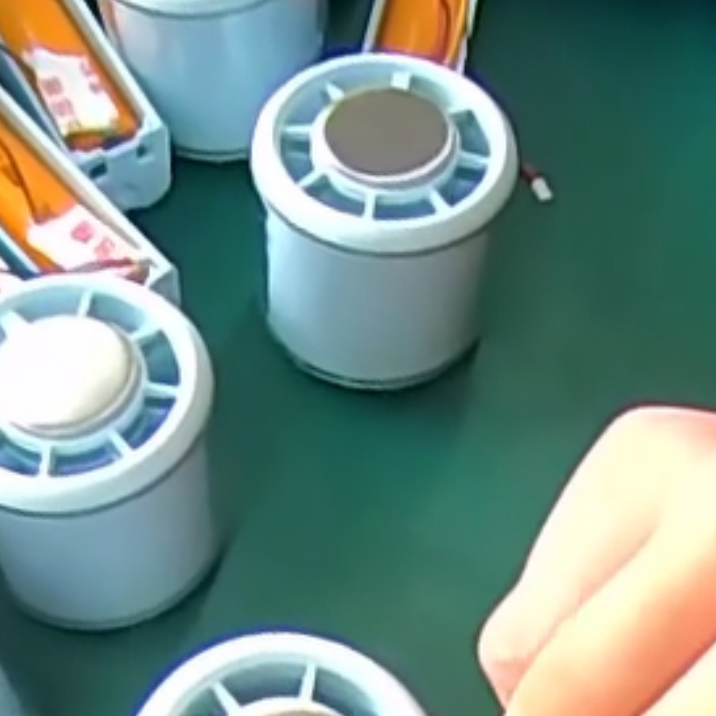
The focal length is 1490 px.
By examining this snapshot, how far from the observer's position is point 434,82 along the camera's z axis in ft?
1.133

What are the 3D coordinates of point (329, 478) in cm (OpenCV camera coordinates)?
(-0.7, 2.9, 35.3)

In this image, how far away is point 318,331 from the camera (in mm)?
355

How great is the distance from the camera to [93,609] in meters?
0.323

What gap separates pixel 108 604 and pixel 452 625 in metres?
0.078

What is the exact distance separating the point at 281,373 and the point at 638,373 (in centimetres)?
27.9

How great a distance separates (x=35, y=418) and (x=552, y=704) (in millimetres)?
118

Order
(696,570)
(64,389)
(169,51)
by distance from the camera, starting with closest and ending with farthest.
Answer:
(696,570) → (64,389) → (169,51)

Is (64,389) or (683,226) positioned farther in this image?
(683,226)

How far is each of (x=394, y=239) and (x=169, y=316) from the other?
1.97 inches

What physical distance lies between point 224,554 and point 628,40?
234 mm

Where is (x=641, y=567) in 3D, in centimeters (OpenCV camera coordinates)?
(4.6, 3.4, 24.2)

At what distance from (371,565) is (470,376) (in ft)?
0.198

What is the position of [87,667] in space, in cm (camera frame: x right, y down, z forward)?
(-6.0, 6.9, 32.5)

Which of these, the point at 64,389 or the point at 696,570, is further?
the point at 64,389

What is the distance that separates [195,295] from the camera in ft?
1.256

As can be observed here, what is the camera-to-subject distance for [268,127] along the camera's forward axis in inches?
13.12

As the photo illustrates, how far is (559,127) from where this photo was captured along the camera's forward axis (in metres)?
0.524

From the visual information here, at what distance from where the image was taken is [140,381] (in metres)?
0.298

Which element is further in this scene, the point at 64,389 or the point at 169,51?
the point at 169,51

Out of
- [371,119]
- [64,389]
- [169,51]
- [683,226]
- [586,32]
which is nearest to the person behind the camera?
[64,389]

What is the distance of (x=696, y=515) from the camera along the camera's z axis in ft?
0.801

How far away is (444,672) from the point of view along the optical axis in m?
0.333
